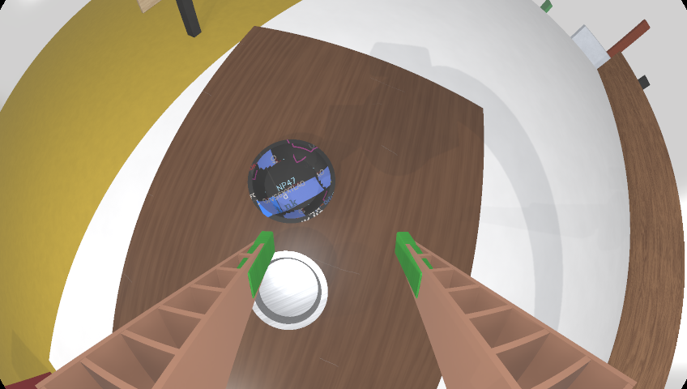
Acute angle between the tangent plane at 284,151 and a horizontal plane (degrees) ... 52 deg
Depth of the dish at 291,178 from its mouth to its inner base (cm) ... 1.3 cm
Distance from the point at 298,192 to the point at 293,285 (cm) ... 8.1 cm
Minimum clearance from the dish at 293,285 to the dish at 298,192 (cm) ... 2.3 cm
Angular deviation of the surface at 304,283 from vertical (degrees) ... 90 deg
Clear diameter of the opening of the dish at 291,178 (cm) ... 6.7 cm
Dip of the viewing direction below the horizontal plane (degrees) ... 72 deg
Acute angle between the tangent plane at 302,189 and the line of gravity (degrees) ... 90 deg
